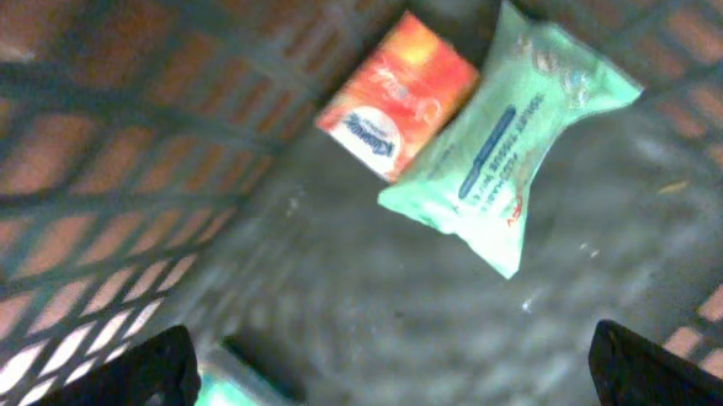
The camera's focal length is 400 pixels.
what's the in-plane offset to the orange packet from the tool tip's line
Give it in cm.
0.3 cm left; 2.3 cm up
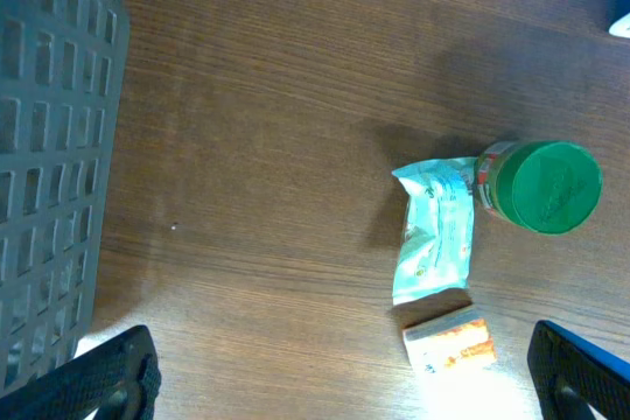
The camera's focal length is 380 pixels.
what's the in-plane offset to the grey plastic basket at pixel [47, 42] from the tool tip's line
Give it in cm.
16.9 cm left; 6.4 cm up
